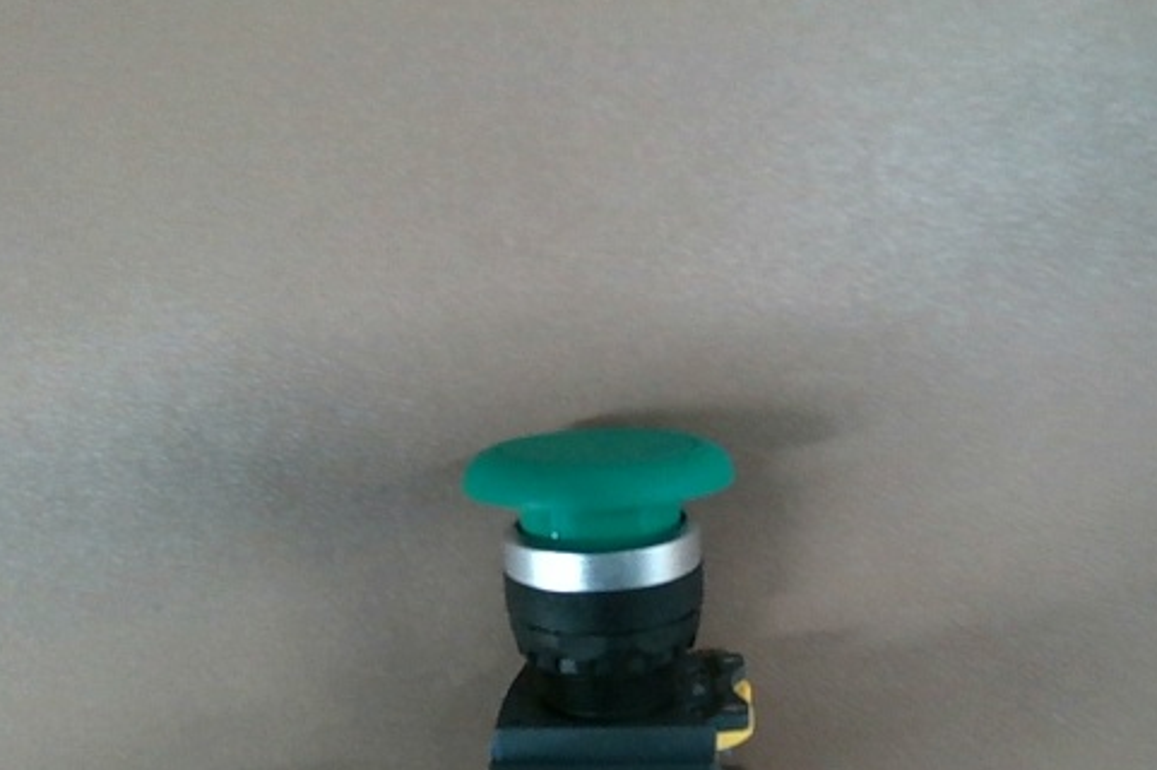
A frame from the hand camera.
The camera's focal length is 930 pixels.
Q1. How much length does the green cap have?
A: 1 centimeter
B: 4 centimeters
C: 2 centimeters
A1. B

